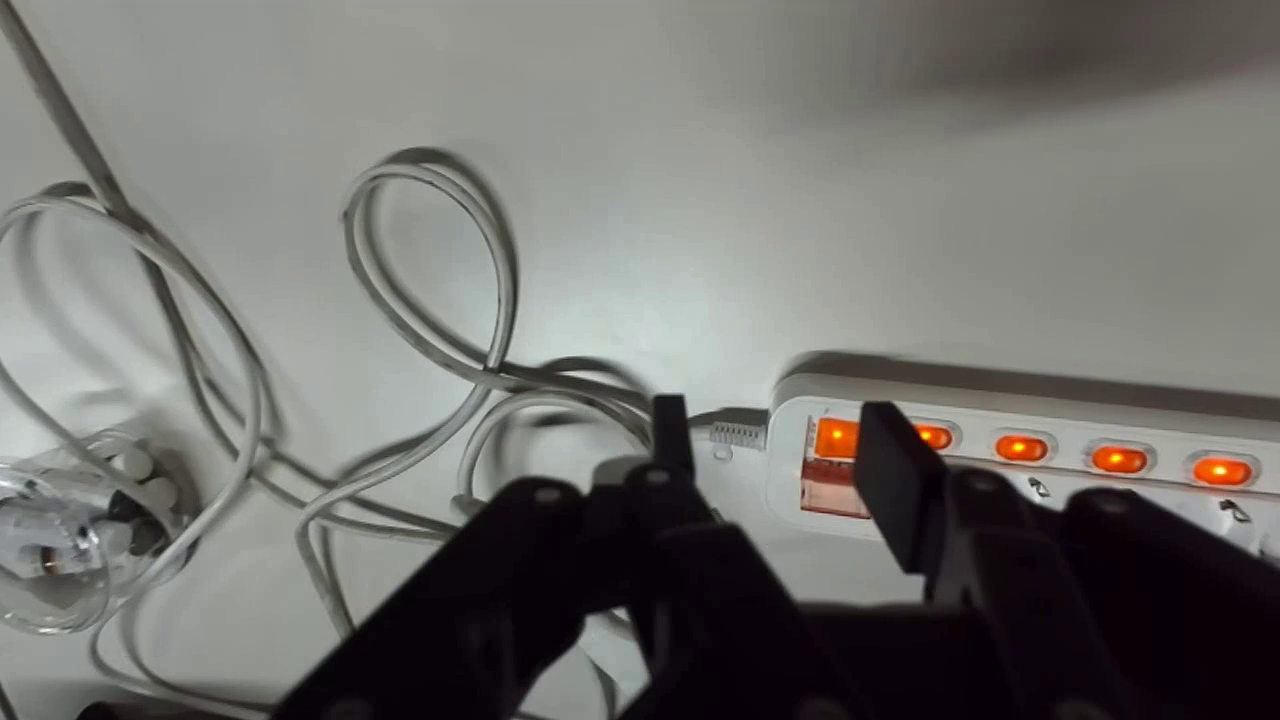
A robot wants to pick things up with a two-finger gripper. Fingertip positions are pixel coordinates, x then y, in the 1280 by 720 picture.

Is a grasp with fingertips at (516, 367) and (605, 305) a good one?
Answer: No

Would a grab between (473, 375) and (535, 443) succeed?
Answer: Yes

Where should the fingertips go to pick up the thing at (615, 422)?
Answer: [[528, 345], [566, 420]]

